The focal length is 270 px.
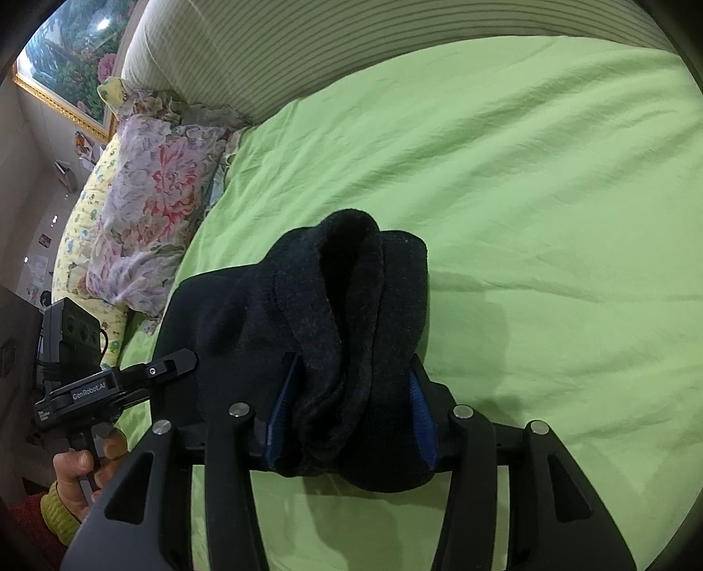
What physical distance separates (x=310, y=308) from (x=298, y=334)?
0.01m

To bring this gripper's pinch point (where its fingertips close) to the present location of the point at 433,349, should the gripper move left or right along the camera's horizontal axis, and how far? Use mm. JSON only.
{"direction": "right", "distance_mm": 46}

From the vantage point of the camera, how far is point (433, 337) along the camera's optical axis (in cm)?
14.8

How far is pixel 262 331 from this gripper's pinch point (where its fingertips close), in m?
0.05

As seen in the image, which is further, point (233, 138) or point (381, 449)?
point (233, 138)

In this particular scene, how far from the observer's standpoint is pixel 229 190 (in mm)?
361

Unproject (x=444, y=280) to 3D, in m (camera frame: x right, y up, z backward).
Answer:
(0.056, 0.005, -0.155)

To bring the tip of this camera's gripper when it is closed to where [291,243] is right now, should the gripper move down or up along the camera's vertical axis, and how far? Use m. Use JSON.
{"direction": "up", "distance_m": 0.059}

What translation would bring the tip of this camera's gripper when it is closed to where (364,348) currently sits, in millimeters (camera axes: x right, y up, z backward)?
(4, 13, 23)

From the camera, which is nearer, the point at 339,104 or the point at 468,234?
the point at 468,234

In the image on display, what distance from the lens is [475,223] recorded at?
152mm

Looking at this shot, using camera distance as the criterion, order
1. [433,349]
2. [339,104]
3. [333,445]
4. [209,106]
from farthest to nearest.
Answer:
[209,106] → [339,104] → [433,349] → [333,445]

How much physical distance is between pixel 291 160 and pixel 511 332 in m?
0.28

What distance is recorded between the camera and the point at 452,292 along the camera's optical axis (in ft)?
0.49

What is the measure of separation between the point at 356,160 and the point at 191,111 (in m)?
0.39

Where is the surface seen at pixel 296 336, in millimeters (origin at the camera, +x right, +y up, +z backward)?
(-23, -20, -111)

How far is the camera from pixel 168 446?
0.183 feet

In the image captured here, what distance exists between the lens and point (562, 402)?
0.315ft

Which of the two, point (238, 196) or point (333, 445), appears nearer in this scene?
point (333, 445)

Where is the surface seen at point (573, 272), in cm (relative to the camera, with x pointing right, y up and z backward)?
(11.9, 0.9, -10.9)

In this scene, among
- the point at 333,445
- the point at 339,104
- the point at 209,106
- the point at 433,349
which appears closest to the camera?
the point at 333,445

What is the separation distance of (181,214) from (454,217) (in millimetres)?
432

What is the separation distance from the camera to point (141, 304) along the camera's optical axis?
0.38m

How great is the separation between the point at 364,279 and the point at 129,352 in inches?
20.45

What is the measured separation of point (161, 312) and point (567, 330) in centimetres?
53.9

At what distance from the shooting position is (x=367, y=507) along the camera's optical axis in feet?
0.43

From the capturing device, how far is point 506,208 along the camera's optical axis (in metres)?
0.14
